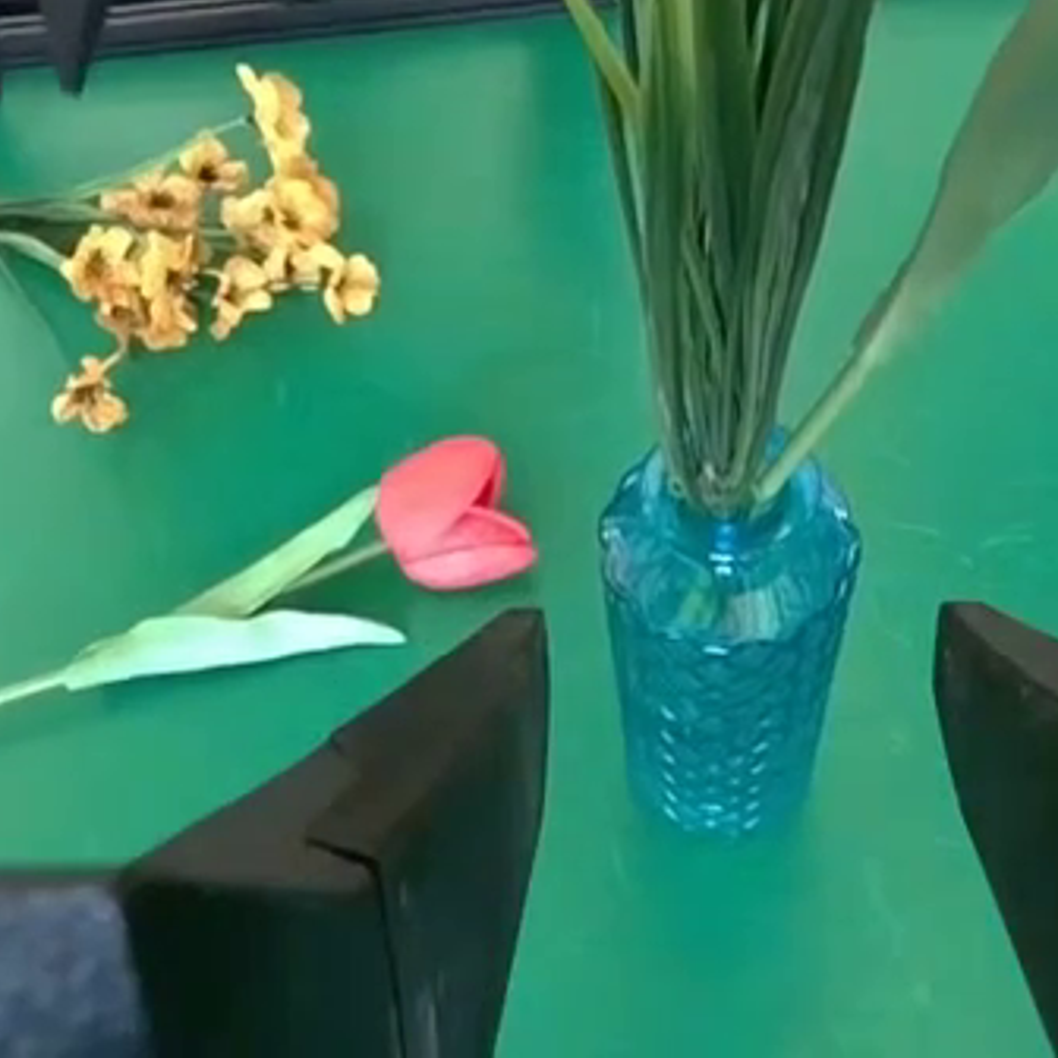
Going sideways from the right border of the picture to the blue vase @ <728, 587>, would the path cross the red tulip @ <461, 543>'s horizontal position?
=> no
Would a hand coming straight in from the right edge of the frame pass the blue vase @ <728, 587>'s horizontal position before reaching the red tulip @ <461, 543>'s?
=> yes
